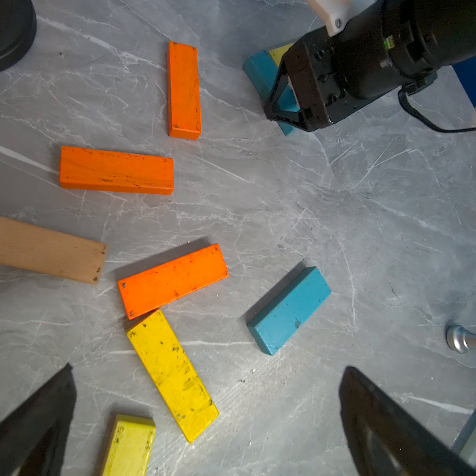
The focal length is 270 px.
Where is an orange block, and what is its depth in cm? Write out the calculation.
Position in the image: (93, 169)
Edge pixels: (59, 167), (173, 175)
Span in the image = sqrt((173 - 59)**2 + (175 - 167)**2) = 114 px
Physical span ~ 8.8 cm
Depth = focal length * physical span / span in the image = 270 * 8.8 / 114 = 20.8 cm
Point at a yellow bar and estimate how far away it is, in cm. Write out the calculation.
Position in the image: (152, 336)
Edge pixels: (142, 320), (204, 429)
Span in the image = sqrt((204 - 142)**2 + (429 - 320)**2) = 125 px
Physical span ~ 9.0 cm
Depth = focal length * physical span / span in the image = 270 * 9.0 / 125 = 19.4 cm
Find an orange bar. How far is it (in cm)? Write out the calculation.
Position in the image: (171, 281)
Edge pixels: (122, 300), (224, 262)
Span in the image = sqrt((224 - 122)**2 + (300 - 262)**2) = 109 px
Physical span ~ 8.8 cm
Depth = focal length * physical span / span in the image = 270 * 8.8 / 109 = 21.8 cm
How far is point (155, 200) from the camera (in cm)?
24.4
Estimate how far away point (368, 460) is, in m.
0.08
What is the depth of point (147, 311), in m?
0.21
